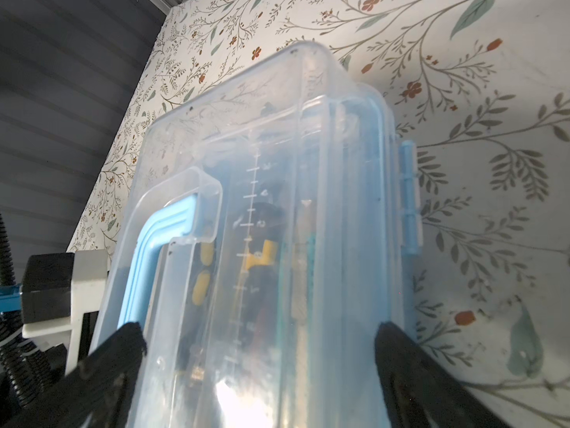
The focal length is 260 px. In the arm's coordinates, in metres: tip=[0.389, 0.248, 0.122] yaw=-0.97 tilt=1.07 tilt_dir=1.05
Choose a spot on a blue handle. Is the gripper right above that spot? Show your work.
Blue handle: pixel (170, 223)
Going straight down, the gripper lands at: (287, 335)
Gap right in the image ≈ -0.070 m
Gap up in the image ≈ 0.055 m
Image right, in the arm's axes = (cos(yaw), sin(yaw)) = (cos(-0.97), sin(-0.97)) = (0.565, -0.825)
Image up, in the arm's axes = (-sin(yaw), cos(yaw)) = (0.825, 0.565)
Move = gap right × image right + gap up × image up = -0.070 × (0.565, -0.825) + 0.055 × (0.825, 0.565) = (0.006, 0.089) m
Target = tip + move = (0.389, 0.248) + (0.006, 0.089) = (0.395, 0.337) m
Length of the move = √(0.006² + 0.089²) = 0.089 m
Lined up (within 0.02 m)? 0.089 ≥ 0.02, so no
